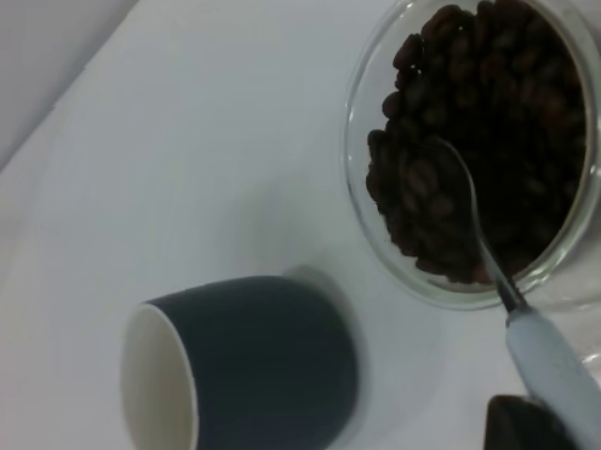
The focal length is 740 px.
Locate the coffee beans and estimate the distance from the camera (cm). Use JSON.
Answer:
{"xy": [488, 133], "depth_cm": 19.5}

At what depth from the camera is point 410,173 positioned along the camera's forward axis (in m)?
0.213

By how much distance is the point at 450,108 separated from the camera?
0.205 metres

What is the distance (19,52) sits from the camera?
1.825 ft

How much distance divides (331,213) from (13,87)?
372 millimetres

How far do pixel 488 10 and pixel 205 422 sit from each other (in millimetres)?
186

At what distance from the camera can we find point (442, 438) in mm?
304

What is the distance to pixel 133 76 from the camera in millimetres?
515

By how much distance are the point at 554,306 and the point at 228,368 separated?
0.417 ft

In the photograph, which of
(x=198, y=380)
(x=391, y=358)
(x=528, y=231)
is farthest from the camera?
(x=391, y=358)

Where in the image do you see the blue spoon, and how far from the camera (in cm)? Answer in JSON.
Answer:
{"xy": [567, 388], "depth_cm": 12.1}

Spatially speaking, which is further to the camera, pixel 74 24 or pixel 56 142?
pixel 56 142

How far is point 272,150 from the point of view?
38.9 centimetres

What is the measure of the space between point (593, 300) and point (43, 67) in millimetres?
475

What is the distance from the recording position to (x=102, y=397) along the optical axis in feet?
1.937

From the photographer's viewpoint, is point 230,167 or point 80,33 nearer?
point 230,167

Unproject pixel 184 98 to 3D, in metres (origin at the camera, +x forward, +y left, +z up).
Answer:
(0.460, 0.072, 0.079)

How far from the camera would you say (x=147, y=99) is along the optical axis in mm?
501

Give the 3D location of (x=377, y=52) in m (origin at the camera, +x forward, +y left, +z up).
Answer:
(0.219, -0.022, 0.051)
